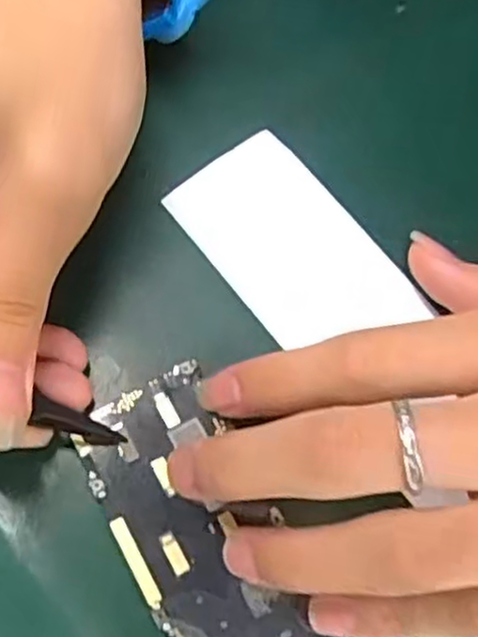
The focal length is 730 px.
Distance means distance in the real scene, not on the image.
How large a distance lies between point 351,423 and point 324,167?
0.105 meters

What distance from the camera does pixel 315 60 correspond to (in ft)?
0.866

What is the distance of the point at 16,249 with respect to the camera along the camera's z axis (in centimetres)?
16.7

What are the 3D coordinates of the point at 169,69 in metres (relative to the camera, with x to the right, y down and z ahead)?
(-0.025, -0.087, 0.250)

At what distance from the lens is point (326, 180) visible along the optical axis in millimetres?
249

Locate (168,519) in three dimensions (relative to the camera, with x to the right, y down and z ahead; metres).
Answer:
(-0.021, 0.056, 0.208)

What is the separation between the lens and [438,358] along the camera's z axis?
18.4cm

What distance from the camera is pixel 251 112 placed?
0.826ft

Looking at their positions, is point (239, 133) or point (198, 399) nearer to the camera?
point (198, 399)

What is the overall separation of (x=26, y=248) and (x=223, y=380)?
0.243ft

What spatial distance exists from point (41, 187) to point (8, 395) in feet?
0.161

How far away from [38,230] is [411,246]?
12.1cm

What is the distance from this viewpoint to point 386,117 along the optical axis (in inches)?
10.58

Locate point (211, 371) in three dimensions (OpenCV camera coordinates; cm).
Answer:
(-0.9, 1.6, 22.6)

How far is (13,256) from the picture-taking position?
167 millimetres

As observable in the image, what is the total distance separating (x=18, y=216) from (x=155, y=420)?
7.8 cm

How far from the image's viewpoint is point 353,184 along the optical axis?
9.92 inches

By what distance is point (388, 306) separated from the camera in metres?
0.246

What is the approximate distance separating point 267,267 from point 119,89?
103 mm
